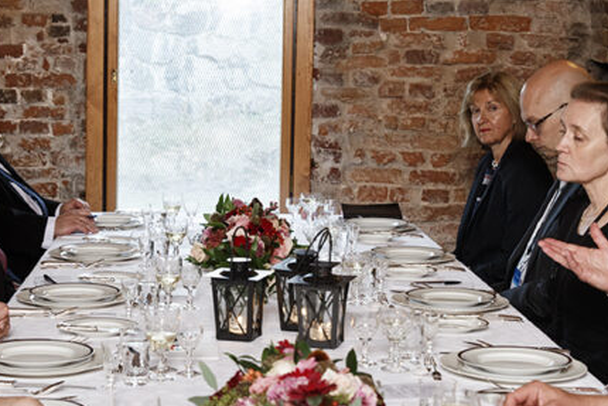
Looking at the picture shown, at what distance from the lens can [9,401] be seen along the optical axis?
2.33 metres

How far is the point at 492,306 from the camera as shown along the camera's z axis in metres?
3.56

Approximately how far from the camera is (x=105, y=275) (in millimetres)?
3966

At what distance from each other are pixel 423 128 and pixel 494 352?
4159 millimetres

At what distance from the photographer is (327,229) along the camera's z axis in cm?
305

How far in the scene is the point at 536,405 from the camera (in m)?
2.42

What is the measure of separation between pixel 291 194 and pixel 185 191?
0.63 meters

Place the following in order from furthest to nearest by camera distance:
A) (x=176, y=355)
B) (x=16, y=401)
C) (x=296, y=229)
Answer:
(x=296, y=229) → (x=176, y=355) → (x=16, y=401)

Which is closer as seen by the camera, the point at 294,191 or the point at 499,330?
the point at 499,330

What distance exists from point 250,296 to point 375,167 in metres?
4.07

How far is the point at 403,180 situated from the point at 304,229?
2.89m

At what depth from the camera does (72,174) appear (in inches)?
275

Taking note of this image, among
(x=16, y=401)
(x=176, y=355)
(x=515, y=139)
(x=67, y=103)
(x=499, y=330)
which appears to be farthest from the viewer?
(x=67, y=103)

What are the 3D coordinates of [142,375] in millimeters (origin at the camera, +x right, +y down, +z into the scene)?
(-352, 374, 2689)

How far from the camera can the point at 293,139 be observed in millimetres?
7130

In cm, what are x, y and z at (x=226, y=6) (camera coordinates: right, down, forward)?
(-44, -113, 705)

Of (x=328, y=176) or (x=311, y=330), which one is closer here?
(x=311, y=330)

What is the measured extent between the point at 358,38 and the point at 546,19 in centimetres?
107

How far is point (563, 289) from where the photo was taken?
3722 mm

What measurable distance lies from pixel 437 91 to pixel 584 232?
3315mm

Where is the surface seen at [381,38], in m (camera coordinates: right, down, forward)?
(0.44, -0.93, 6.98)

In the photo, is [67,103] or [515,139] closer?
[515,139]

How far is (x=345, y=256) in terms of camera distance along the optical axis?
3627mm
